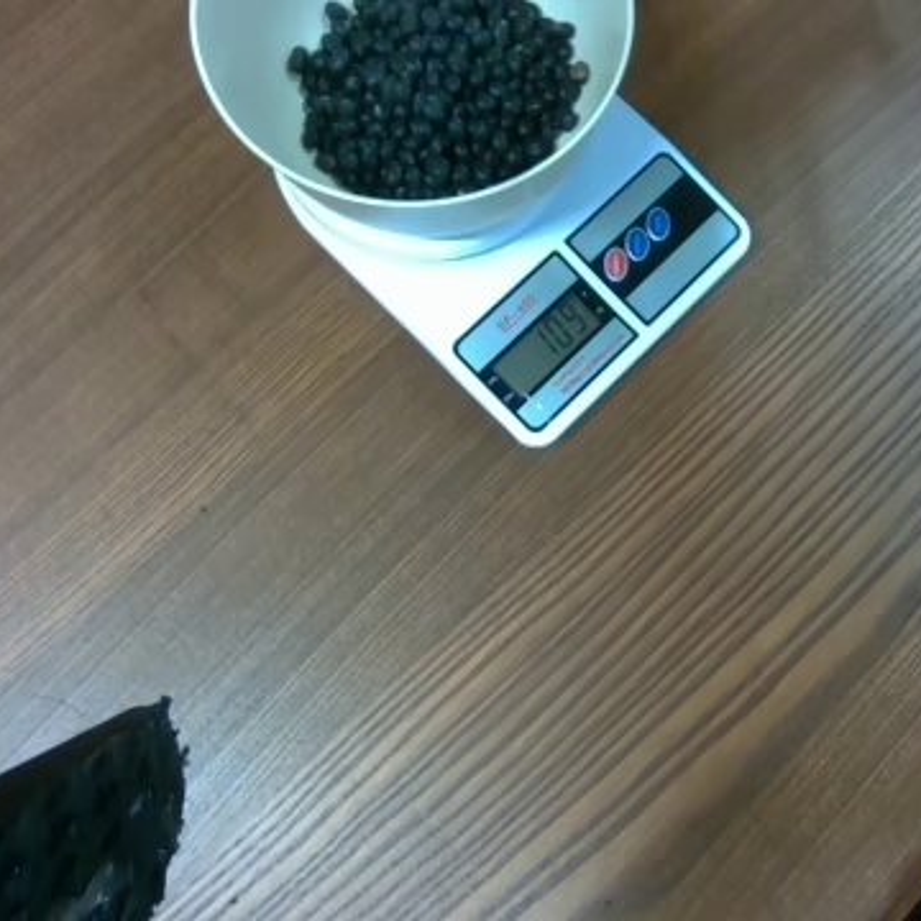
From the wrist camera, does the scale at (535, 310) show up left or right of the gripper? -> The scale at (535, 310)? left.
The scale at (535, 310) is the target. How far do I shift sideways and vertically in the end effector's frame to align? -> Shift 2cm left and 3cm down.
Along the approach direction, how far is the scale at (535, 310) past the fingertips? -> 30cm or so.
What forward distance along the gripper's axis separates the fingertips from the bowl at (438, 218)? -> Around 25cm forward.
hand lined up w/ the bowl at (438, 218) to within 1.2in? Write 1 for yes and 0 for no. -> 0
